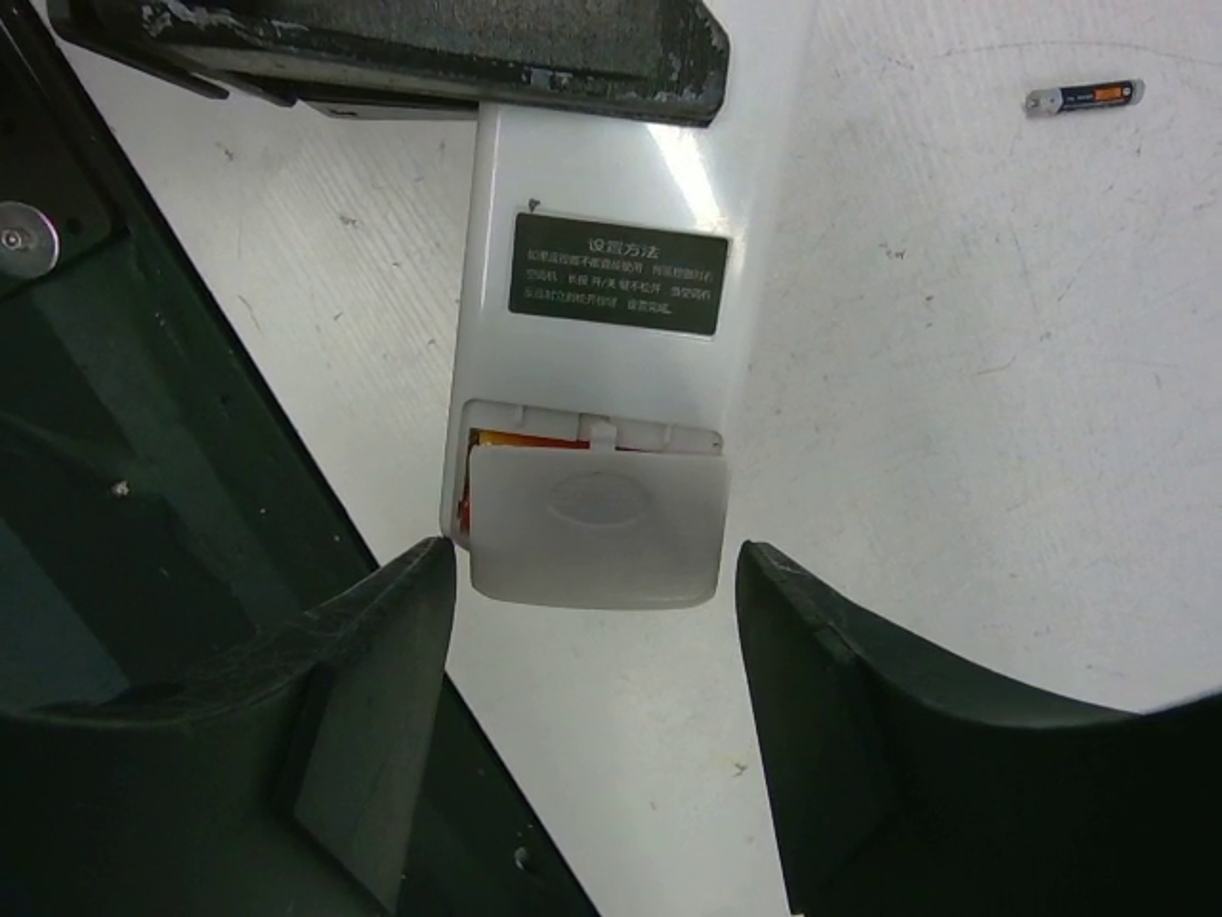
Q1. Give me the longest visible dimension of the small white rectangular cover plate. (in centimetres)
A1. About 4.7 centimeters

